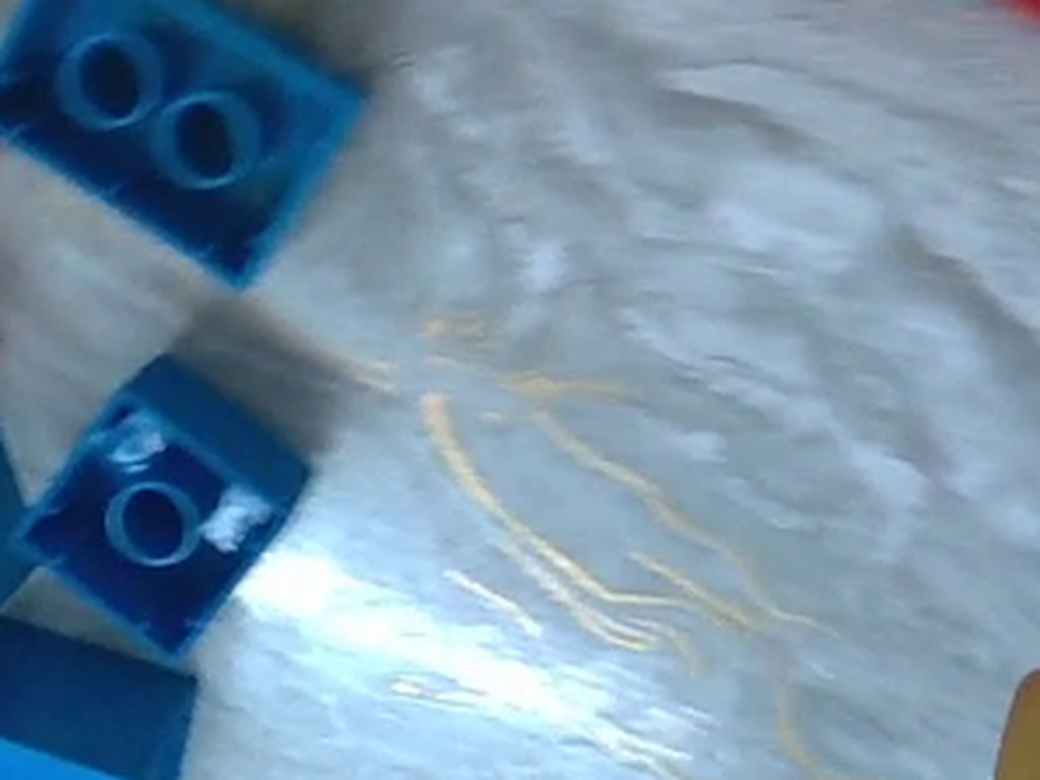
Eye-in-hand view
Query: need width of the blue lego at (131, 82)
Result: Something like 3.2 cm.
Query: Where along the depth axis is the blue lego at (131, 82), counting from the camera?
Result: That's 19.4 cm.
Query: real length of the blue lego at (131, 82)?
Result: About 4.8 cm.
